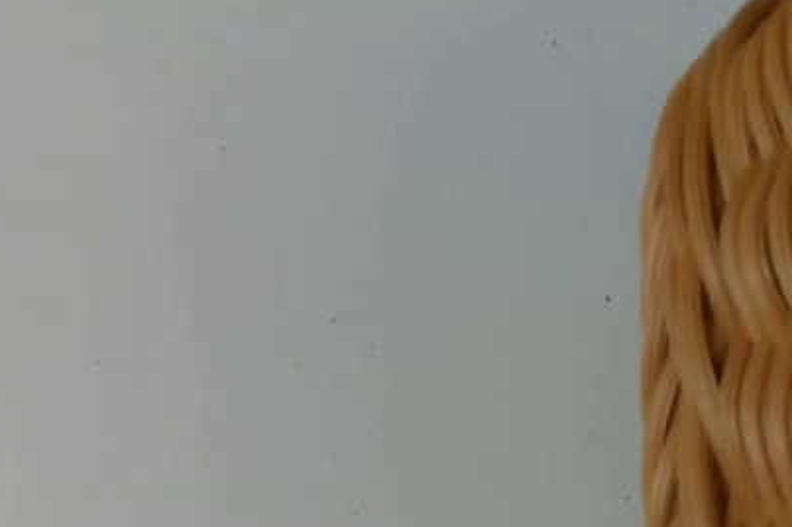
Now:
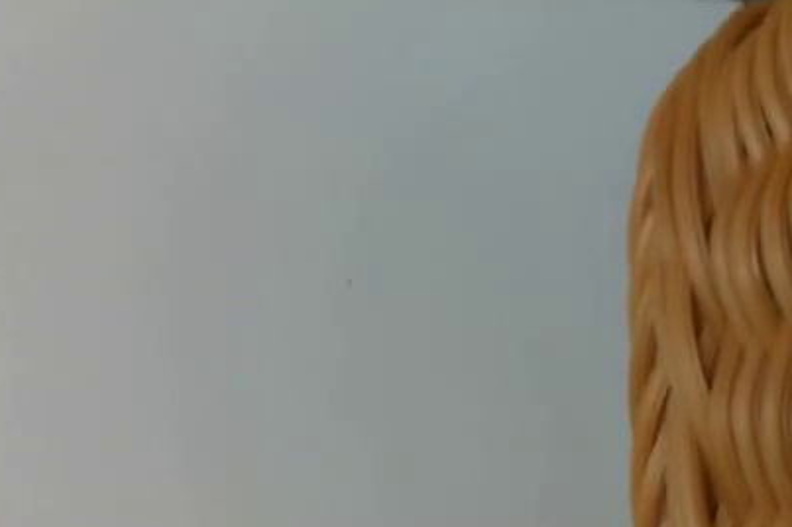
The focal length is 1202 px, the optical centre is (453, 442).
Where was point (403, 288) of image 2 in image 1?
out of view
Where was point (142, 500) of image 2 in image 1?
[100, 94]
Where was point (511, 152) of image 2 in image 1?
out of view
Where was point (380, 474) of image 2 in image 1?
[365, 33]
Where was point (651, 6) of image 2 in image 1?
out of view
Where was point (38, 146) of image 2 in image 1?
out of view
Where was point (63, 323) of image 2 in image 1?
out of view
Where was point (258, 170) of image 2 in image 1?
out of view
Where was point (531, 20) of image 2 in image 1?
out of view
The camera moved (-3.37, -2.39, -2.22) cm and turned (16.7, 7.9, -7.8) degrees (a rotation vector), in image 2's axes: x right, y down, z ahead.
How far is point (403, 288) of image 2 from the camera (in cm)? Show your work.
Same point in image 1: out of view, so can't triangulate
Depth by eye ~ 32.8 cm
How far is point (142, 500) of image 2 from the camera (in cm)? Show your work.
Same point in image 1: (100, 94)
Lens distortion: small
Without the rotation = (100, 94) rotated by (-16.7, -7.9, 7.8) degrees = (-40, 390)
Shift in x = -40 - 142 = -182 px
Pixels from centre = -40 - 453 = -493 px
Depth = (focal length * move right - pixels from centre * move ahead) / shift = (1202 * (-3.37) - (-493) * (-2.22)) / (-182) = (-4050.74 - 1094.46) / (-182) = -5145.2 / (-182) = 28.3 cm
